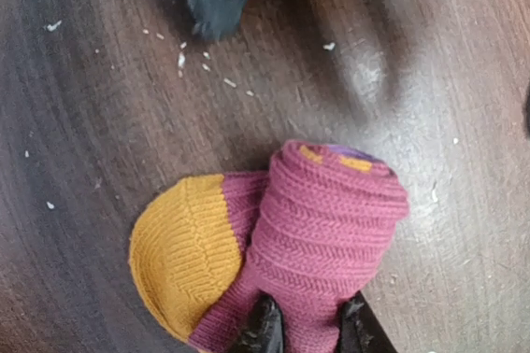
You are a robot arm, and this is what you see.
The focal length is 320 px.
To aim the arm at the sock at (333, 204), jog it 0.2 inches right and 1.6 inches up.
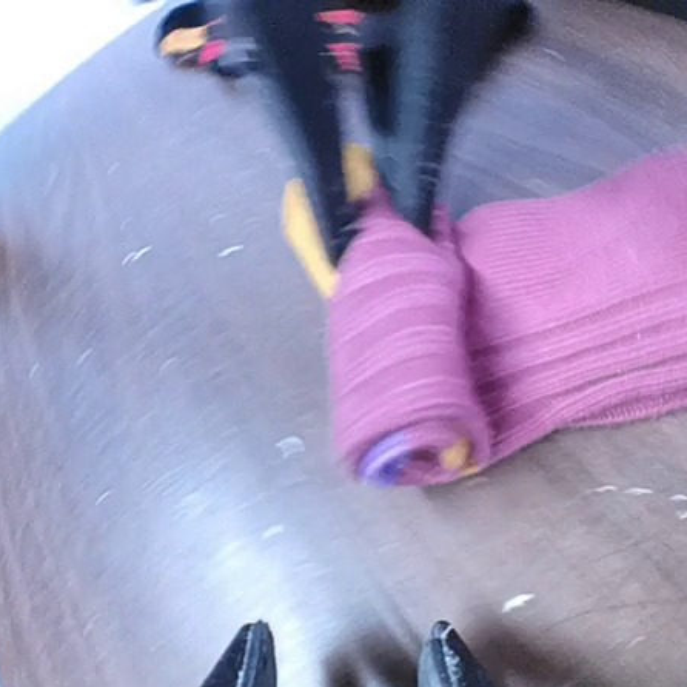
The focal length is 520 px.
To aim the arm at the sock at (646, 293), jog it 2.9 inches right and 2.3 inches up.
